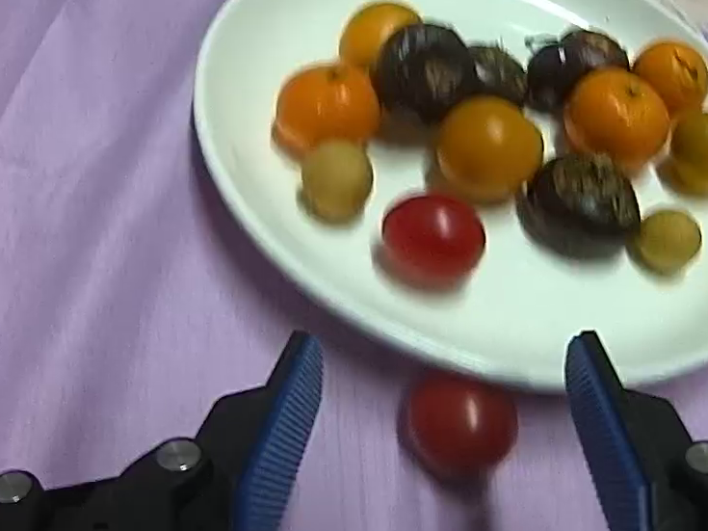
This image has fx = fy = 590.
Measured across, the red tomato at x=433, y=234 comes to 0.031 meters.
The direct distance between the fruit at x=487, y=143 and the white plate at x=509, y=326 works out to 0.062 meters.
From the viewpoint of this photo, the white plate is 0.188 meters away.
